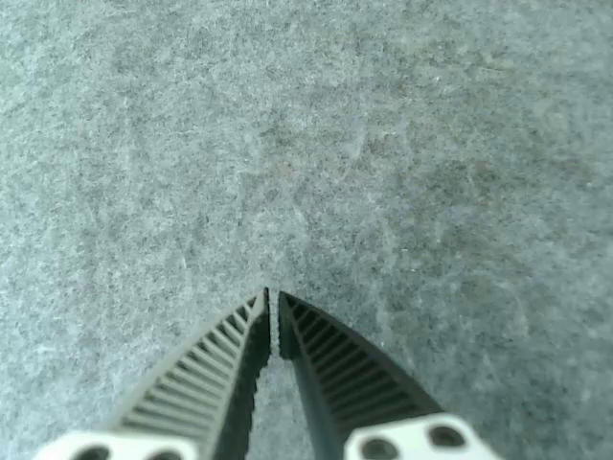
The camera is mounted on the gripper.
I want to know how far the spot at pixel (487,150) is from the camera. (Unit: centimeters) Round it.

16 cm

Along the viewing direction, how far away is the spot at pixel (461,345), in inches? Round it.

6 in

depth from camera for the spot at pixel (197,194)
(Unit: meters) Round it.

0.17 m

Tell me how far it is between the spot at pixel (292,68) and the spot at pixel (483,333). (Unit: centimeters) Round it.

13 cm

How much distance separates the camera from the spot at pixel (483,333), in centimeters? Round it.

15 cm

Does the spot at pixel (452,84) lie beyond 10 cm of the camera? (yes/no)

yes

